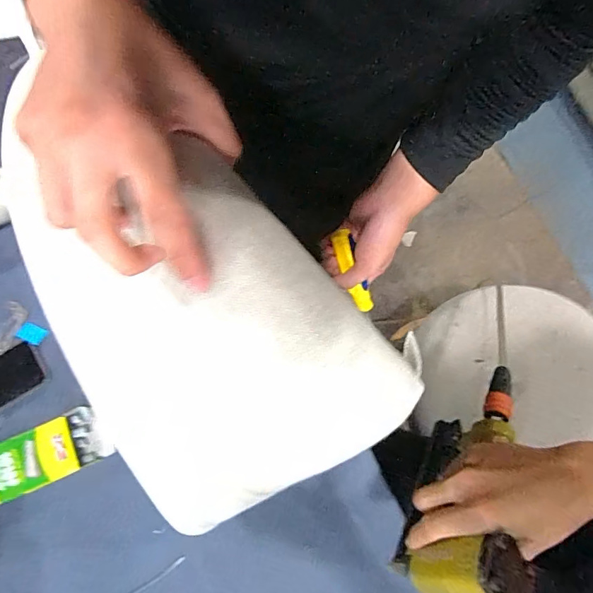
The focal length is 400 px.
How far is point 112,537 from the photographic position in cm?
55.1

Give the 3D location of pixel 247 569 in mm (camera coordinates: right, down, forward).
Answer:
(-69, 378, 564)

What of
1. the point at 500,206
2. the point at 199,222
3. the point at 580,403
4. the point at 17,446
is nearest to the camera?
the point at 199,222

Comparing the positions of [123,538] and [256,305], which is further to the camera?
[123,538]

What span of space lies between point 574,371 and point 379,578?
580 millimetres

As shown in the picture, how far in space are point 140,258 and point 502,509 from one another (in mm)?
338

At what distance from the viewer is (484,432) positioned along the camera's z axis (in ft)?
1.422

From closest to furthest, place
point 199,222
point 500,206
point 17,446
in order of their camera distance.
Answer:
point 199,222 → point 17,446 → point 500,206

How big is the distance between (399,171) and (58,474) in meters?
0.586

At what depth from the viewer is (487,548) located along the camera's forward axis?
316mm

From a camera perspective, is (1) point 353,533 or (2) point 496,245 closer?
(1) point 353,533

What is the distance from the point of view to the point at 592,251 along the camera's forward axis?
60.95 inches

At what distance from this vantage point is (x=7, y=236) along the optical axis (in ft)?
2.018

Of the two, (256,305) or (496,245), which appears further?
(496,245)

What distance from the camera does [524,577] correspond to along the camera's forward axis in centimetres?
31.9

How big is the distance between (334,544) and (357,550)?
3.2 cm

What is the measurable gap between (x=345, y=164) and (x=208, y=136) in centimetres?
25.7

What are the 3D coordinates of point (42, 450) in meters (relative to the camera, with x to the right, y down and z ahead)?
(-0.346, 0.208, 0.531)

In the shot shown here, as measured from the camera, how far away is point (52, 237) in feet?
1.629

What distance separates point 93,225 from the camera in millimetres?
194

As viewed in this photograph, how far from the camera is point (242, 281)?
214mm

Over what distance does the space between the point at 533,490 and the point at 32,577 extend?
0.625 metres

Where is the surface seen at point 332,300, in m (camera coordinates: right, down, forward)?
(0.019, 0.002, 0.216)
